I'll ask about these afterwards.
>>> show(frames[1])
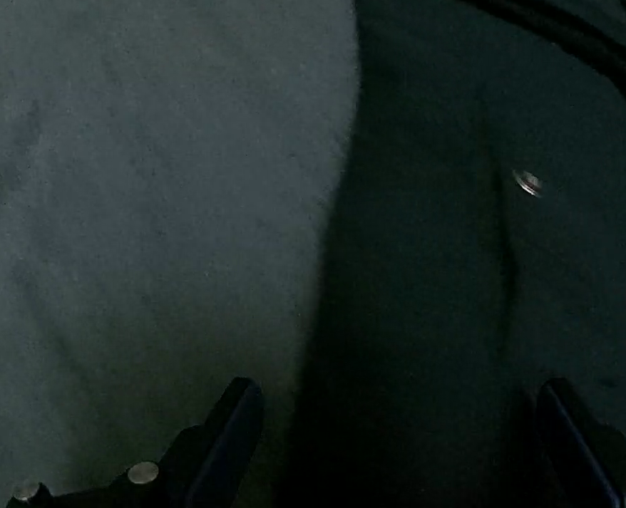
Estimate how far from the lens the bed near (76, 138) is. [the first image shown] 5.3 inches
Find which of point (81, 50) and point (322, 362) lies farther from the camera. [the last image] point (81, 50)
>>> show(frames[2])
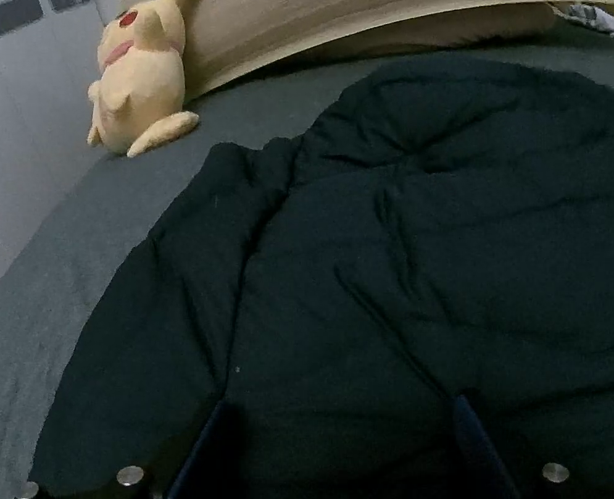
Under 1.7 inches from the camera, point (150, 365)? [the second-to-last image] nope
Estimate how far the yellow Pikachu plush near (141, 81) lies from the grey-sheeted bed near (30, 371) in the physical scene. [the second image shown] 16.7 inches
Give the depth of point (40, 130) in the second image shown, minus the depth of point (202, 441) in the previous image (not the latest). 33.8 inches
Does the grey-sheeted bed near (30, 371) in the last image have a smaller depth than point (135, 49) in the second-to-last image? nope
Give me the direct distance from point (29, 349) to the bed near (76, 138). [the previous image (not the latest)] 2.9 inches
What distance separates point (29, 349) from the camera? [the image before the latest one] 3.9 inches
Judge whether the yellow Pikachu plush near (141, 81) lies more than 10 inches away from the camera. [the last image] yep
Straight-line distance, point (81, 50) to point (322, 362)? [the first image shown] 6.4 inches
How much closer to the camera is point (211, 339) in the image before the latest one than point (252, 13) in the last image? 18.0 inches
